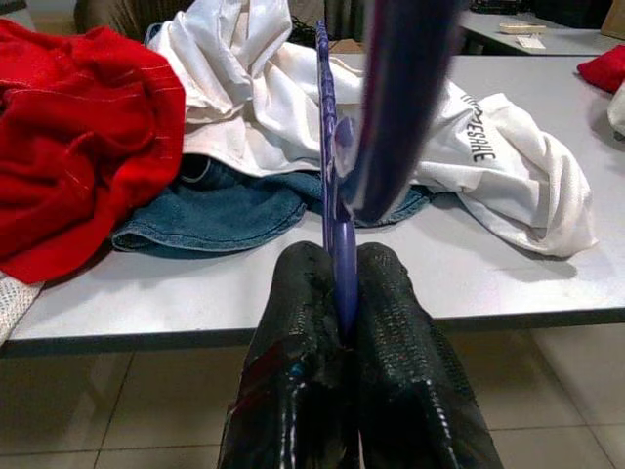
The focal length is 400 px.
### Find the depth of pixel (68, 149). Measure in cm.
25.1

### How distant is pixel (194, 84) from pixel (281, 199), in cm?
11.2

### Determine the additional camera distance of pixel (606, 425) over pixel (393, 182). Measure in cm.
83.7

### is pixel (46, 358) behind pixel (194, 84) depth-wise
Write 1 for yes and 0 for no.
0

### What's the depth of pixel (507, 21) in this frame, in cm?
120.3

### What's the as-the-crow-flies distance from pixel (68, 149) to pixel (393, 182), in cm?
26.2

### What's the distance between pixel (46, 358) and pixel (606, 425), in cm?
111.8

